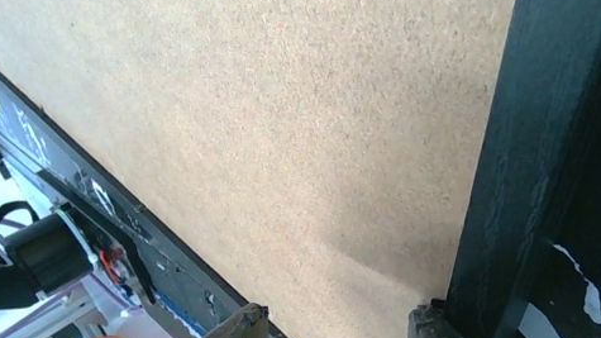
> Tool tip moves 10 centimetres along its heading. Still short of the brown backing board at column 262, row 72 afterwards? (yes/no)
no
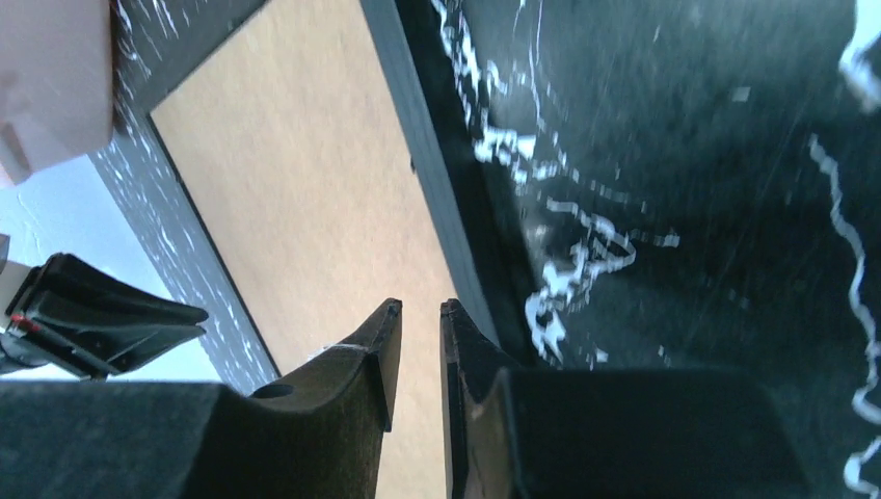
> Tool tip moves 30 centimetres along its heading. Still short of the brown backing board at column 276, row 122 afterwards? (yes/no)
no
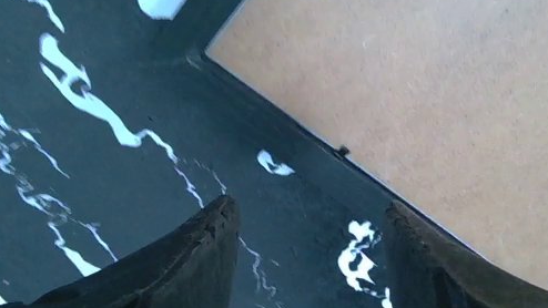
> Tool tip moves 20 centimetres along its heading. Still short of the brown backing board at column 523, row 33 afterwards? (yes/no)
no
